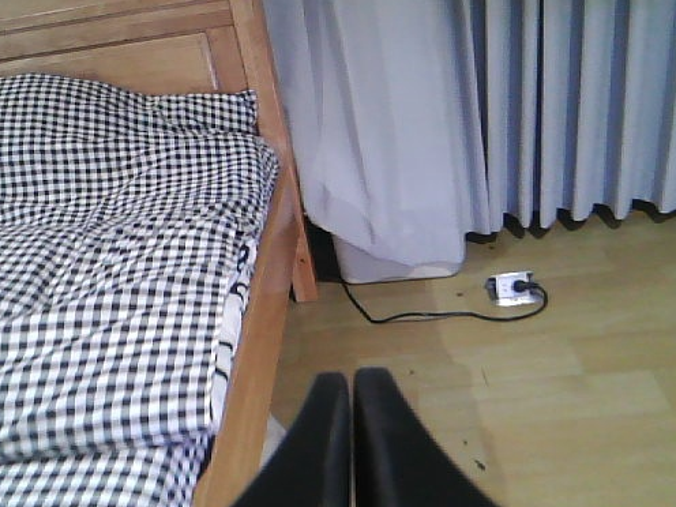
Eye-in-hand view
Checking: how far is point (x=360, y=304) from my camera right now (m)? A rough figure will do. 1.78 m
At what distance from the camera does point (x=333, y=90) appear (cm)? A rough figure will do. 163 cm
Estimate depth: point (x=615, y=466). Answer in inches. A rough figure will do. 49 in
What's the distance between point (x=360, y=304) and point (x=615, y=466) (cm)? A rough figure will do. 75 cm
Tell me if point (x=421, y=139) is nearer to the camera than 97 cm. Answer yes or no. no
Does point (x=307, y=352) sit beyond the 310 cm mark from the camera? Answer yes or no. no
